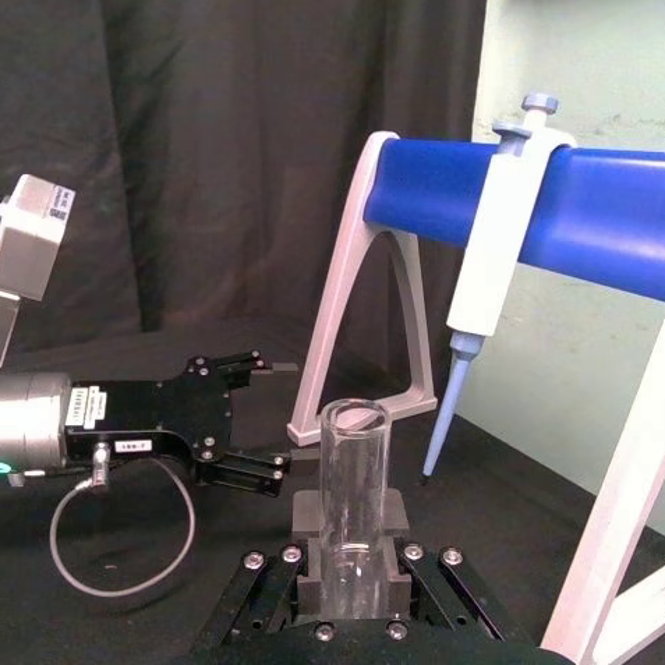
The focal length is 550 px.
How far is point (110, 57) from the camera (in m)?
0.63
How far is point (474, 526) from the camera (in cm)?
42.6
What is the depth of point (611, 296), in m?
0.71
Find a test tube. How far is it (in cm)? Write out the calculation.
Position in the image: (354, 424)
Edges: (322, 508), (382, 508)
Size in pixels = 382 - 322 = 60 px
True size ≈ 1.5 cm
Distance = focal length · true size / size in pixels = 550 · 1.5 / 60 = 13.8 cm
